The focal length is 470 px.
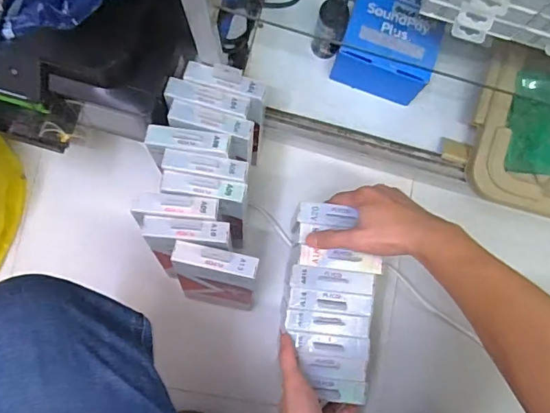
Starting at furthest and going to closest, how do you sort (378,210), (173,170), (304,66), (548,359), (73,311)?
(304,66), (173,170), (378,210), (73,311), (548,359)

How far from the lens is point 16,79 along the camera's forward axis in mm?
549

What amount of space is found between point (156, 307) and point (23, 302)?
1.275 feet

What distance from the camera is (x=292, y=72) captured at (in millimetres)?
728

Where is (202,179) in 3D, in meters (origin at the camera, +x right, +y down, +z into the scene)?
(-0.087, -0.032, 0.573)

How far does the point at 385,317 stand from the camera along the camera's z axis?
760mm

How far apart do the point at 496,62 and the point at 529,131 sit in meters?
0.107

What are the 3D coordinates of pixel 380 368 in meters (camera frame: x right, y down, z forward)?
(0.176, 0.269, 0.755)

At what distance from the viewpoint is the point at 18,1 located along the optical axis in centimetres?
40.8

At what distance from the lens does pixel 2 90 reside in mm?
558

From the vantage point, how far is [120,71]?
55.9 cm

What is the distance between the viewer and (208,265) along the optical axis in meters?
0.556

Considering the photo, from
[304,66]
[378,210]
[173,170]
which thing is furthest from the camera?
[304,66]

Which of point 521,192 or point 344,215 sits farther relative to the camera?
point 521,192

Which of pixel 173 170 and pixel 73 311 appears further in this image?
pixel 173 170

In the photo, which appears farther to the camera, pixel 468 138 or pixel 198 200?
pixel 468 138

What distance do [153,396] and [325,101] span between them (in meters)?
0.483

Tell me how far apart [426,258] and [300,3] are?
469mm

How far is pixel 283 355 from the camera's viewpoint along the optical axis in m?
0.516

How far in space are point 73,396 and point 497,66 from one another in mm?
650

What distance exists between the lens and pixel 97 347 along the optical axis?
0.386 m

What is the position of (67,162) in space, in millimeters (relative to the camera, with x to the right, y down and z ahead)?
(-326, -68, 758)

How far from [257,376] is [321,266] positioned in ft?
0.943
